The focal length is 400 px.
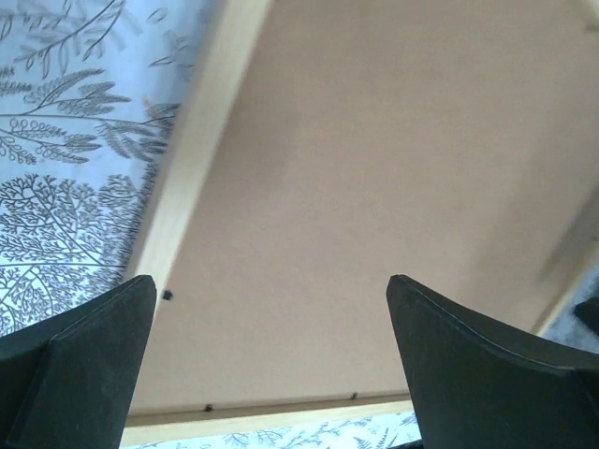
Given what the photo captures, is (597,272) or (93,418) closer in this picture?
(93,418)

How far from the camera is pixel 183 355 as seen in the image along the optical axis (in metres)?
0.221

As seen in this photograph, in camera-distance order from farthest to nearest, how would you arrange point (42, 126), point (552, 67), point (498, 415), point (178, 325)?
point (552, 67) → point (178, 325) → point (42, 126) → point (498, 415)

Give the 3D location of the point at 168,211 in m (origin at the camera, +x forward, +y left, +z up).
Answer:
(0.173, 0.058, 0.006)

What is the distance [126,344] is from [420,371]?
0.087 meters

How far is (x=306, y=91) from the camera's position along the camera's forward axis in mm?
190

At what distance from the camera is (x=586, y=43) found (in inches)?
10.41

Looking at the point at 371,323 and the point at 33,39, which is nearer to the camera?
the point at 33,39

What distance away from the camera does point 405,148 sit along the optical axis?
0.230m

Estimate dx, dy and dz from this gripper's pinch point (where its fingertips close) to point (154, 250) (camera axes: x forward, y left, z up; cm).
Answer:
(3.2, 5.6, 0.9)

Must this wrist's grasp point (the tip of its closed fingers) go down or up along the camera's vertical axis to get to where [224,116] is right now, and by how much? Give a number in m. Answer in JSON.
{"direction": "up", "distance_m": 0.068}

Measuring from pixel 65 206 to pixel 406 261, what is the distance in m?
0.210

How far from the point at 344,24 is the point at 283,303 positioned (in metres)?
0.152

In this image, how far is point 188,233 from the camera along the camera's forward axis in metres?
0.189

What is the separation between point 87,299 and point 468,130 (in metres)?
0.231

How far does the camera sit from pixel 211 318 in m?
0.220

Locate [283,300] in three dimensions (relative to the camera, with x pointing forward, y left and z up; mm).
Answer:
(239, 10, -45)

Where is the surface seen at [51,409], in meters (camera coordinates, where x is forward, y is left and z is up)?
(0.077, 0.050, -0.037)

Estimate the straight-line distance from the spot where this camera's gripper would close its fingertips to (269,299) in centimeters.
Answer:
8.9

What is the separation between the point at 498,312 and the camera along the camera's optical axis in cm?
38.6

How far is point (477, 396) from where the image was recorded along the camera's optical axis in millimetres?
86

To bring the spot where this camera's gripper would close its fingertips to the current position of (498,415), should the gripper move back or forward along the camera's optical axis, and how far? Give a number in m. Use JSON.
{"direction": "back", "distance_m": 0.071}

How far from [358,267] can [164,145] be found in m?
0.144

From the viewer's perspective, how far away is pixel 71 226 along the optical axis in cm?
16.5

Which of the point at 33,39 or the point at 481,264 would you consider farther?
the point at 481,264

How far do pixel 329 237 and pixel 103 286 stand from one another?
12.3cm

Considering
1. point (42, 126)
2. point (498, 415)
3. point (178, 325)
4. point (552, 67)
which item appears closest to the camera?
point (498, 415)
